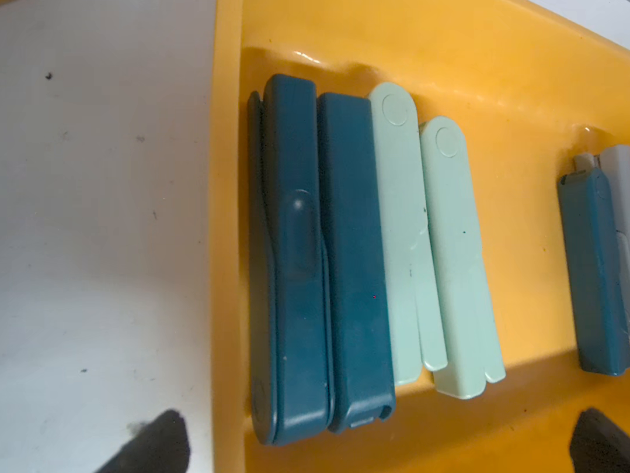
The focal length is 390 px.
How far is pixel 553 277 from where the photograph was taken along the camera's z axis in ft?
0.892

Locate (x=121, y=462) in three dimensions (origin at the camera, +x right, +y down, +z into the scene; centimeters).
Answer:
(-3.6, 4.0, 8.6)

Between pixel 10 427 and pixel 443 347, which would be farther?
pixel 443 347

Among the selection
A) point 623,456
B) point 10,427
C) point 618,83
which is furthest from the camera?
point 618,83

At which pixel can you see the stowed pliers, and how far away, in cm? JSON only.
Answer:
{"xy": [457, 255], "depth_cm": 20.3}

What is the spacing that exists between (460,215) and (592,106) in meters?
0.181

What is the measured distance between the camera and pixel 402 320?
0.608ft

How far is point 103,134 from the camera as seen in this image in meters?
0.175

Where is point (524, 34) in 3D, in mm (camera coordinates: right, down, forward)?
(121, -109, 203)

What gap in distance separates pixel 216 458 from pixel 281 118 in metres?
0.114

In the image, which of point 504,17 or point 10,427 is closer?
point 10,427

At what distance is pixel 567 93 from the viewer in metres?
0.259

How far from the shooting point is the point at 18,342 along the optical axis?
0.160m

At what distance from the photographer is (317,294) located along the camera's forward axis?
165 mm

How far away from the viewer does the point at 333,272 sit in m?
0.171

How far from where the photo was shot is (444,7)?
181mm

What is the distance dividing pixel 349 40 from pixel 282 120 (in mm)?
68

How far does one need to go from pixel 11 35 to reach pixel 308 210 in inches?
5.09
